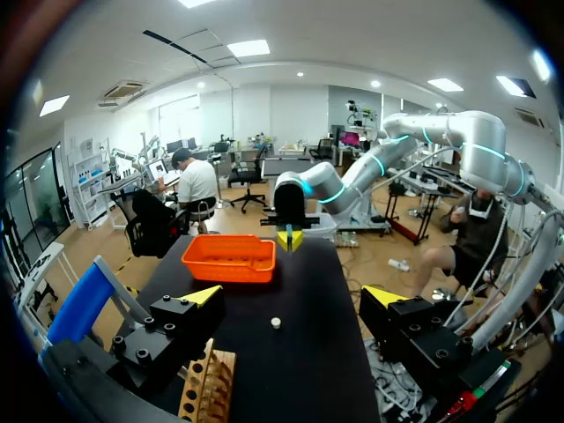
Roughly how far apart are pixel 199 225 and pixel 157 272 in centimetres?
161.5

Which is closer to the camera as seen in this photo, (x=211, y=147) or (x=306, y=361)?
(x=306, y=361)

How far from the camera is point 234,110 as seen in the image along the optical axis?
13.976ft

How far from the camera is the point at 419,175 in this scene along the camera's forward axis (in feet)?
6.652

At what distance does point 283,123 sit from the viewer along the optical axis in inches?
177.23

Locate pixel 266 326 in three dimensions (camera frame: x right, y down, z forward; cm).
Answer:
(-6.3, 26.9, 41.9)

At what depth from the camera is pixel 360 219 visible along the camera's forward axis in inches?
91.74

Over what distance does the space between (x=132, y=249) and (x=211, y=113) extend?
15.208 ft

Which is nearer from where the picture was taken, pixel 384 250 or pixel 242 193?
pixel 384 250

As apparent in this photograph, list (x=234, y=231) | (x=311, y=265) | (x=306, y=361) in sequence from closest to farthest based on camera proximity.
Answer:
(x=306, y=361), (x=311, y=265), (x=234, y=231)

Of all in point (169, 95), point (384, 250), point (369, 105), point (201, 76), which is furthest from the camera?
point (369, 105)

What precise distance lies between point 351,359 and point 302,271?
329 mm

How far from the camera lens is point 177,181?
1.801m

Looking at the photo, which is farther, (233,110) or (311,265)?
(233,110)

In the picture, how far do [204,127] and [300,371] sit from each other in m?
5.652

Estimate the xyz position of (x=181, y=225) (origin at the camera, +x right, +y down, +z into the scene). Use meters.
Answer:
(-0.856, 0.035, 1.276)

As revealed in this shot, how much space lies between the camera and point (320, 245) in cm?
73.5

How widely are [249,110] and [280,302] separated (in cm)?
505.0

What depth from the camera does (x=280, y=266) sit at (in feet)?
2.052

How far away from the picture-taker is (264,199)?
3.049m

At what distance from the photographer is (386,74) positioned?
2.560 metres

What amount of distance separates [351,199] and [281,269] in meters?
0.319

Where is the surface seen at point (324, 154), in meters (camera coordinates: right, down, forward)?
(0.850, -1.683, 4.519)
